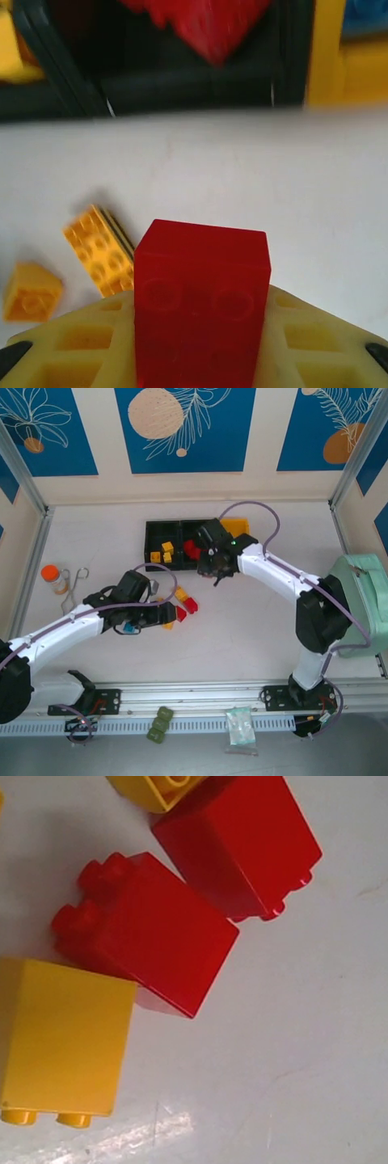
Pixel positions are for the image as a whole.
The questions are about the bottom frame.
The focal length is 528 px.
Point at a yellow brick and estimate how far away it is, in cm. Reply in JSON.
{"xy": [54, 1037], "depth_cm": 13.5}
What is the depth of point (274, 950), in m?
0.21
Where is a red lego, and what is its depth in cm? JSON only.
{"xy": [147, 937], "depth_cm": 14.5}
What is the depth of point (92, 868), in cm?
15.5
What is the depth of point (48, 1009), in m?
0.13
